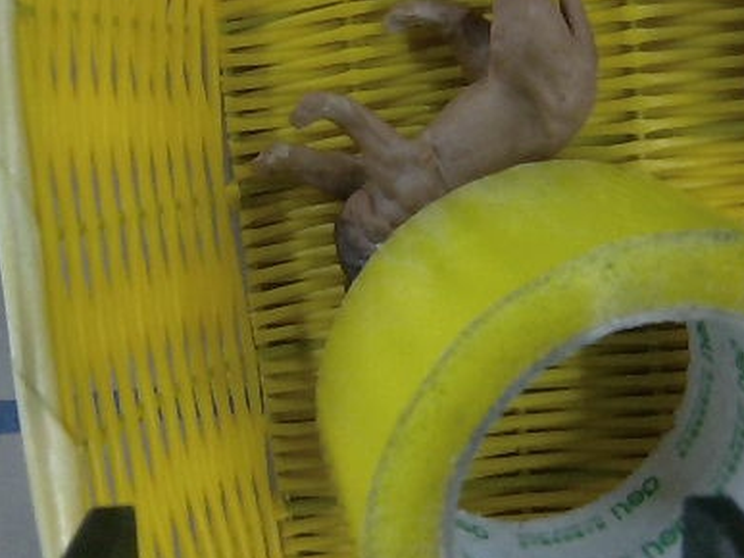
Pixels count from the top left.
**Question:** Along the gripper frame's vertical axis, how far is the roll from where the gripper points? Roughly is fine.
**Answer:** Up by 0.05 m

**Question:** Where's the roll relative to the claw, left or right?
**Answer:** Right

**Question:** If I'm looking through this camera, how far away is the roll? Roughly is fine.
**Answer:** ~0.16 m

